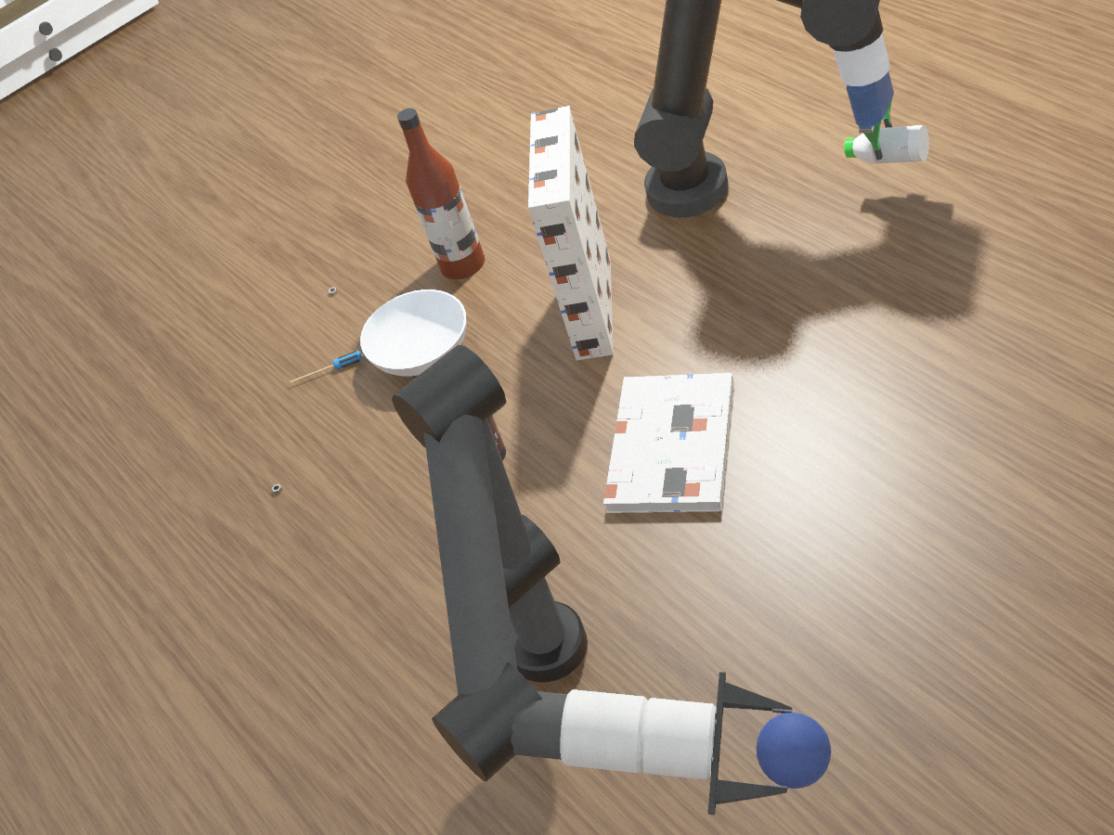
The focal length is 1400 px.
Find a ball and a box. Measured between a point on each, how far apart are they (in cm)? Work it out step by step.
Ball: at (793, 750), depth ≈ 122.7 cm
Box: at (570, 232), depth ≈ 189.0 cm
Offset across the image ≈ 57.4 cm
Depth offset = 189.0 − 122.7 = 66.3 cm
Distance = √(offset across the image² + depth offset²) = √(57.4² + 66.3²) = 87.7 cm
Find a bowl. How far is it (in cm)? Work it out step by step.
Pixel: (413, 331)
Edge pixels: (370, 362), (456, 299)
Apparent size = √((456 − 370)² + (362 − 299)²) = 107 px
True size ≈ 16.5 cm
Distance from the camera = focal length × true size ÷ apparent size = 1400 × 16.5 ÷ 107 = 215.9 cm
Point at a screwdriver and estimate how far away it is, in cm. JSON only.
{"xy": [339, 363], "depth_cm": 217.0}
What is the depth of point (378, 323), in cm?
217.5
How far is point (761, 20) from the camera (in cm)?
254.0
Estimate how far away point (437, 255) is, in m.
2.23
